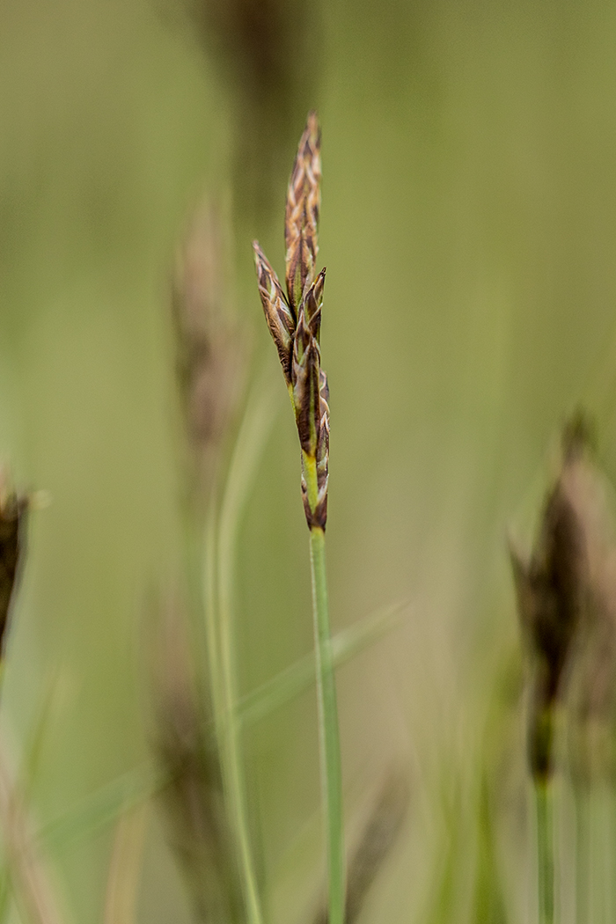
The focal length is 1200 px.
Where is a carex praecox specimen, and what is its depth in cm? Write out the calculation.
Location: (301, 319)
Edges: (309, 115), (309, 525)
Apparent size = 525 − 115 = 410 px
Real size ≈ 2.1 cm
Depth = focal length × real size / apparent size = 1200 × 2.1 / 410 = 6.1 cm
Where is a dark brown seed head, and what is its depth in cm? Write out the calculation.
Location: (552, 610)
Edges: (538, 776), (565, 449)
Apparent size = √((565 − 538)² + (776 − 449)²) = 328 px
Real size ≈ 1.9 cm
Depth = focal length × real size / apparent size = 1200 × 1.9 / 328 = 7.0 cm
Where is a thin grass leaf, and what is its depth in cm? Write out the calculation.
Location: (246, 715)
Edges: (0, 920), (405, 605)
Apparent size = √((405 − 0)² + (920 − 605)²) = 513 px
Real size ≈ 3.4 cm
Depth = focal length × real size / apparent size = 1200 × 3.4 / 513 = 8.0 cm
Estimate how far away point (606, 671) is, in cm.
7.9
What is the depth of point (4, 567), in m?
0.062
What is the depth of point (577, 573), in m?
0.069
